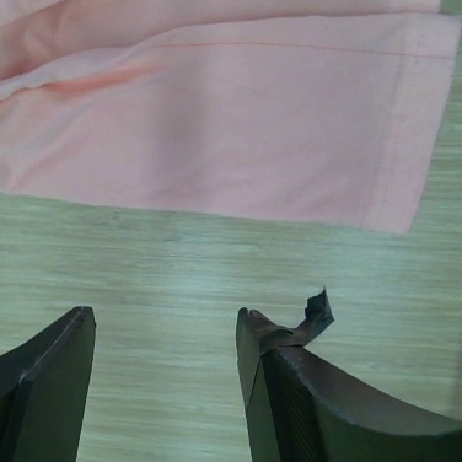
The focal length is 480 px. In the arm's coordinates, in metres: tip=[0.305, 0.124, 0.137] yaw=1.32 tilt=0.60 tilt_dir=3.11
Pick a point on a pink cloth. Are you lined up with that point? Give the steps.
Pink cloth: at (267, 92)
Spot straight below the gripper: (200, 230)
Offset right in the picture ~ 0.033 m
Offset up in the picture ~ 0.073 m
Picture right, in the arm's axes = (cos(yaw), sin(yaw)) = (cos(1.32), sin(1.32)) = (0.248, 0.969)
Picture up, in the arm's axes = (-sin(yaw), cos(yaw)) = (-0.969, 0.248)
Move = offset right * picture right + offset up * picture up = 0.033 * (0.248, 0.969) + 0.073 * (-0.969, 0.248) = (-0.063, 0.050) m
Goal = tip + move = (0.305, 0.124) + (-0.063, 0.050) = (0.242, 0.174) m
Distance to move = sqrt((-0.063)**2 + 0.050**2) = 0.080 m
Lined up (within 0.02 m)? 0.080 >= 0.02, so no
